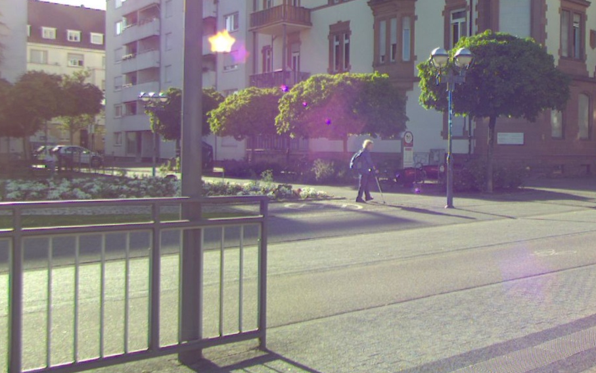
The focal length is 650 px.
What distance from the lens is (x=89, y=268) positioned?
27.6 feet

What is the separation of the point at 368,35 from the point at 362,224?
25.1 m

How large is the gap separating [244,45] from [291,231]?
3756cm

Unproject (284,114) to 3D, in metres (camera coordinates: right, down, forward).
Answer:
(-0.49, -2.89, 27.34)

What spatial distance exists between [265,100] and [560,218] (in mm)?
21978

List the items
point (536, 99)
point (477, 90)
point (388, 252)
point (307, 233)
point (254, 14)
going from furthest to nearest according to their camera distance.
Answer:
point (254, 14) → point (536, 99) → point (477, 90) → point (307, 233) → point (388, 252)

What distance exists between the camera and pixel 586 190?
67.5 ft

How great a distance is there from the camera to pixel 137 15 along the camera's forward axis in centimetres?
6287

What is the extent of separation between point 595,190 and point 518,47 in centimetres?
524

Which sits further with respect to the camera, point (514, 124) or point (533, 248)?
point (514, 124)

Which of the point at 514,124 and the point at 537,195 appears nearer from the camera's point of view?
the point at 537,195

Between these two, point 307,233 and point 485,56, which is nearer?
point 307,233

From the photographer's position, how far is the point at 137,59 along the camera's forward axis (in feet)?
206

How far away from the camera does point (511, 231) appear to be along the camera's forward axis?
1069 cm

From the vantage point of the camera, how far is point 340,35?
3804cm

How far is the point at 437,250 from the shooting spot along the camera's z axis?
8594 mm

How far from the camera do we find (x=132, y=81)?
67687 millimetres

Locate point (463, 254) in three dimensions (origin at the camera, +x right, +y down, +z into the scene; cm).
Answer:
(210, 82, 812)

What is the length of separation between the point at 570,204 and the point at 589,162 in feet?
54.9

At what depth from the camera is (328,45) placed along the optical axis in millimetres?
39026

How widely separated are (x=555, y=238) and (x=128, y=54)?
5961 centimetres

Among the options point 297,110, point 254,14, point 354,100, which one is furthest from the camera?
point 254,14

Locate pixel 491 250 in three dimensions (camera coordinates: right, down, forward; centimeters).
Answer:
(255, 81, 837)
